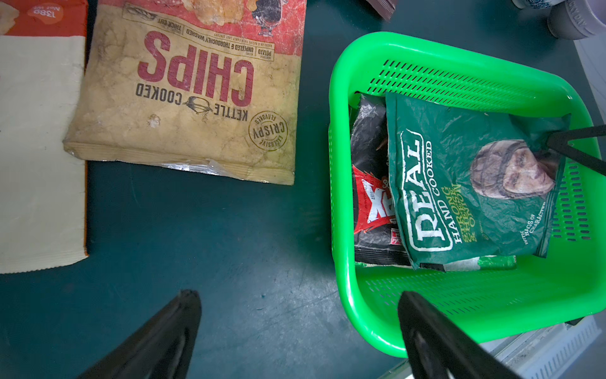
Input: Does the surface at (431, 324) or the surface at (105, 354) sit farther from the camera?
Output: the surface at (105, 354)
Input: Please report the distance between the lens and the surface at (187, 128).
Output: about 215 mm
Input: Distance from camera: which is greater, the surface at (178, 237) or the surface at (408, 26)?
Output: the surface at (408, 26)
